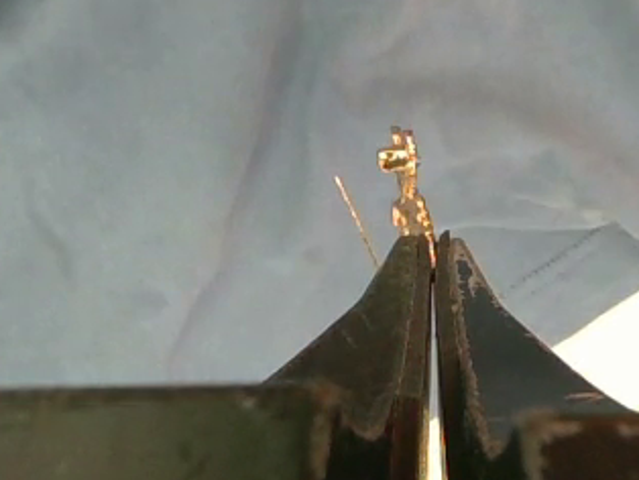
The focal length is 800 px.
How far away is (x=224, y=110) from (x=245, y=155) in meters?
0.015

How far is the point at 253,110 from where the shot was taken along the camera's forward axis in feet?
0.693

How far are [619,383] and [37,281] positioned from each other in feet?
0.659

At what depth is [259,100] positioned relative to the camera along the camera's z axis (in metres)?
0.210

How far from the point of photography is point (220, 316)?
25.8cm

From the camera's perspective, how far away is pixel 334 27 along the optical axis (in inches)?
7.67

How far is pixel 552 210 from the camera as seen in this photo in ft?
0.751

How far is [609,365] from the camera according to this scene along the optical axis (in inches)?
11.30

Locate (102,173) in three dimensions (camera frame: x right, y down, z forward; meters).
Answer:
(-0.057, -0.018, 0.223)

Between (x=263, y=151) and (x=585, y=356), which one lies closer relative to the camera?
(x=263, y=151)

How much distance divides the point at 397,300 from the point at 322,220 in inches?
5.15

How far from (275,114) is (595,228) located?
108 millimetres

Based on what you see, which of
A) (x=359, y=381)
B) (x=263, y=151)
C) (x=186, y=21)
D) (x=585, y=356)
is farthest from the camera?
(x=585, y=356)

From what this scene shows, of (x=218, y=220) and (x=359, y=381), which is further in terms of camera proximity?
(x=218, y=220)

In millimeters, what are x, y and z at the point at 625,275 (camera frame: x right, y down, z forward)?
(104, 13, 262)

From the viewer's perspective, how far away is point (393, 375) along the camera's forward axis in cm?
8.4

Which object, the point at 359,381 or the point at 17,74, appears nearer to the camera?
the point at 359,381

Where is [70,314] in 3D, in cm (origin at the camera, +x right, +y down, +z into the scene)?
(-7.1, 2.1, 25.0)

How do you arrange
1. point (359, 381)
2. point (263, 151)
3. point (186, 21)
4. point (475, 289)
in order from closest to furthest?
point (359, 381)
point (475, 289)
point (186, 21)
point (263, 151)

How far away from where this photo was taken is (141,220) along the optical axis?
0.759 feet

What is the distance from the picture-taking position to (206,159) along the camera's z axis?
22.0cm

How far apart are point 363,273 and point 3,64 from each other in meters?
0.118

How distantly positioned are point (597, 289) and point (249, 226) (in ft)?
0.390
